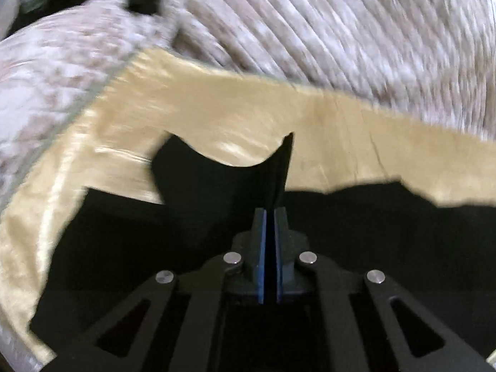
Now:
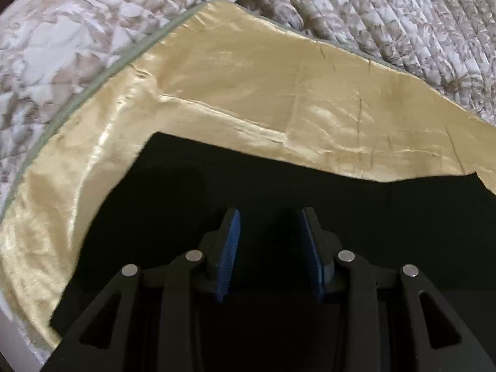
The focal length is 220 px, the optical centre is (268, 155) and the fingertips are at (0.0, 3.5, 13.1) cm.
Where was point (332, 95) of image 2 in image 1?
[248, 128]
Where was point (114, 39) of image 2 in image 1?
[61, 99]
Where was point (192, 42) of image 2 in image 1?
[126, 93]
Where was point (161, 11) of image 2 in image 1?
[99, 66]
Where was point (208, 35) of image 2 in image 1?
[140, 84]
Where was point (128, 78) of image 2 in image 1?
[73, 134]
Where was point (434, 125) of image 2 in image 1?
[358, 139]
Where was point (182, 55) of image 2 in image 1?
[117, 107]
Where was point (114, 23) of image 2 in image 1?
[60, 84]
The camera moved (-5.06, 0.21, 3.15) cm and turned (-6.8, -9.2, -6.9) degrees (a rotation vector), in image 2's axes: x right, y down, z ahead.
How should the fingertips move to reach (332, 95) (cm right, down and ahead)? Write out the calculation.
In image 1: (248, 128)
Lens distortion: too large to triangulate
Depth by eye ≈ 23.4 cm
Right of the camera ≈ 7.2 cm
Down from the camera ≈ -6.7 cm
Offset = (right, down, depth) - fingertips = (7.2, -6.7, 23.4) - (0.0, 3.5, 13.1) = (7.2, -10.2, 10.3) cm
Between the fingers? no
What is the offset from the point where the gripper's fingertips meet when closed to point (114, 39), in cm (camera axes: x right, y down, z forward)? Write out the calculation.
In image 1: (61, 99)
Lens distortion: too large to triangulate
Depth by eye ≈ 15.8 cm
Right of the camera ≈ -15.6 cm
Down from the camera ≈ -11.7 cm
Offset = (right, down, depth) - fingertips = (-15.6, -11.7, 15.8) - (0.0, 3.5, 13.1) = (-15.6, -15.2, 2.7) cm
Between the fingers? no
